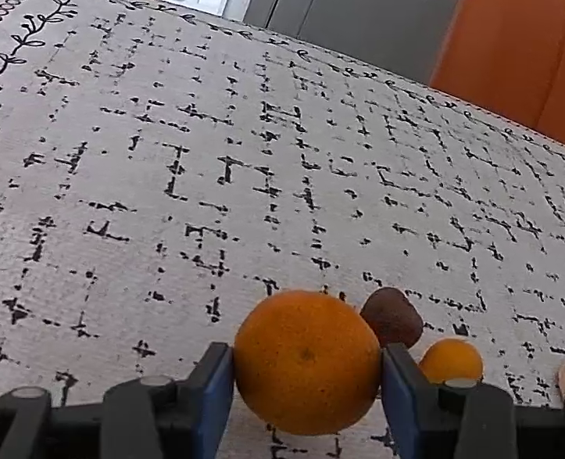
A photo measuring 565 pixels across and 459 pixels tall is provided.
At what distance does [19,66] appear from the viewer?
28.7cm

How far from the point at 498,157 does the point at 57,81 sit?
12.39 inches

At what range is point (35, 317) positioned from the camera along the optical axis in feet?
0.571

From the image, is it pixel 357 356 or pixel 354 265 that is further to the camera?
pixel 354 265

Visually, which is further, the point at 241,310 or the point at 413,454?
the point at 241,310

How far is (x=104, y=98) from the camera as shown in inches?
11.51

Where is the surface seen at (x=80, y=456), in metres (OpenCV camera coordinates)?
(-0.036, 0.039, 0.092)

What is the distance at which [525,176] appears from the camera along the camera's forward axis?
0.412 metres

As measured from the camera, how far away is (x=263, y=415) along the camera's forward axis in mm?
142

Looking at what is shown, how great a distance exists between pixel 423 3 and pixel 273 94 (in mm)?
1426

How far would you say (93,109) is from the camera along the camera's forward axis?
0.919 ft

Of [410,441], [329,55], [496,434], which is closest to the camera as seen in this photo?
[496,434]

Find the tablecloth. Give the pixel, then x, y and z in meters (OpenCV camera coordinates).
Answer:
(176, 183), at (-0.047, -0.020, 0.253)

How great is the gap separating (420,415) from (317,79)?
0.342 m

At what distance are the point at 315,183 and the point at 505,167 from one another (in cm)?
19.0

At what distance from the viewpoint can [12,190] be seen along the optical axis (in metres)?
0.213

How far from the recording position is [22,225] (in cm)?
20.0

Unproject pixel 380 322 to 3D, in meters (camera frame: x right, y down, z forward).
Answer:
(0.037, 0.035, 0.215)
